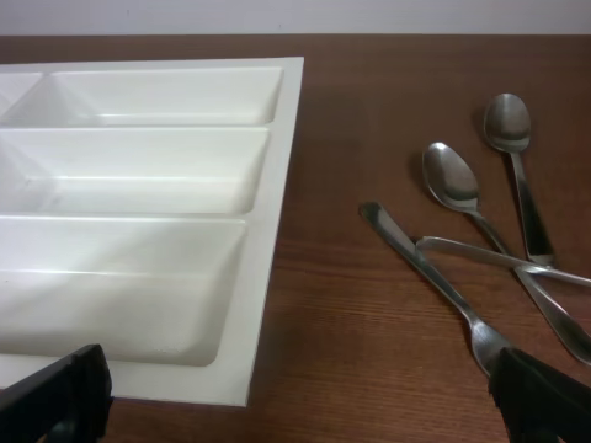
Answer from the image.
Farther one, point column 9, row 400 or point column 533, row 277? point column 533, row 277
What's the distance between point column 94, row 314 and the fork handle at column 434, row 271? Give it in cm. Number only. 22.7
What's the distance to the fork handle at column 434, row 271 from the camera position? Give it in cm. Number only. 26.6
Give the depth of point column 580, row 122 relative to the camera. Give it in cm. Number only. 37.3
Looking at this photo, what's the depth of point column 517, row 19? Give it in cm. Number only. 51.4
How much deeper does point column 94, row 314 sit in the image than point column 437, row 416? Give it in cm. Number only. 5.7
